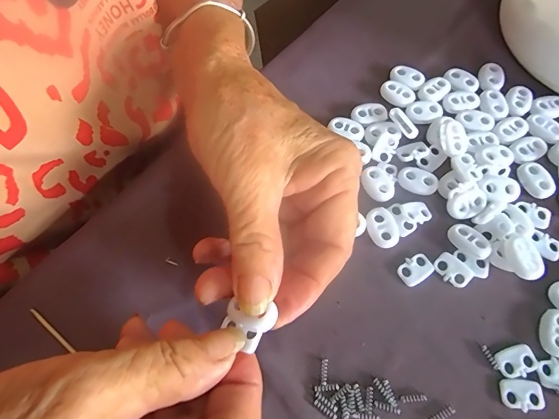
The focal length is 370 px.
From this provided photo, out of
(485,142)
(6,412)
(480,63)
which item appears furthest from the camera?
(480,63)

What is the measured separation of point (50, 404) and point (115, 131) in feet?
0.507

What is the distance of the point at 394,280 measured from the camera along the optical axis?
0.655 feet

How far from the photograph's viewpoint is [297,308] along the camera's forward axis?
15.2 cm

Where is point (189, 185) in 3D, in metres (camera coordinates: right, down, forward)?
(-0.052, -0.014, 0.214)

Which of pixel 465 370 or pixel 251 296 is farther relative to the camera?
pixel 465 370

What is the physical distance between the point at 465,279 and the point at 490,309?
1.8 centimetres

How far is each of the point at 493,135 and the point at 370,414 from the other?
6.83 inches

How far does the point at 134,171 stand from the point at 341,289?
162 mm

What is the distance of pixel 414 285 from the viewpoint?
0.197 meters

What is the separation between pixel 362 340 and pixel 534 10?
0.221 metres

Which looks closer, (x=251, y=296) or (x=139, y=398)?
(x=139, y=398)

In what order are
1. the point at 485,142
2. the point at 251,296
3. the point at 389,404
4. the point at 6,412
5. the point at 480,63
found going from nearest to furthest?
the point at 6,412 < the point at 251,296 < the point at 389,404 < the point at 485,142 < the point at 480,63

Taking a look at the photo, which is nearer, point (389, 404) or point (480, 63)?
point (389, 404)

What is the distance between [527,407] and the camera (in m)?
0.173

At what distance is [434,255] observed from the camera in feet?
0.663

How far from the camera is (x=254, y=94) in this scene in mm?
159

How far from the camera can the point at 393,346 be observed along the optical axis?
0.185 m

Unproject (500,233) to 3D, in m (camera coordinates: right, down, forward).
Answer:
(0.118, 0.013, 0.204)

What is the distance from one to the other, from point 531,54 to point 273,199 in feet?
0.690

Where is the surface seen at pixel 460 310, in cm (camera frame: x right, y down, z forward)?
(9.2, 5.1, 19.3)

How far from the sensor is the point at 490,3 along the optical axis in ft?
0.937

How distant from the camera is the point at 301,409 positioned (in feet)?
0.566
